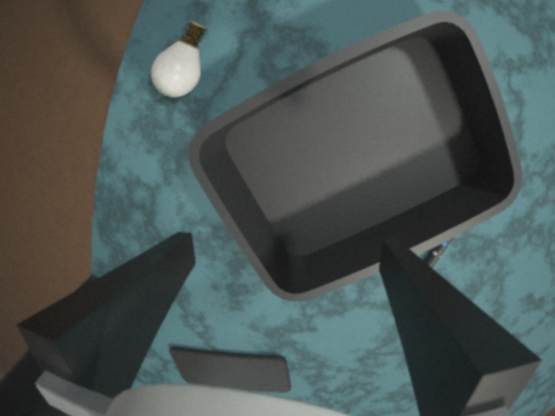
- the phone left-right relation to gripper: left
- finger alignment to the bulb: left 7.8 cm and up 9.7 cm
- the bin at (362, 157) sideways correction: right 5.0 cm
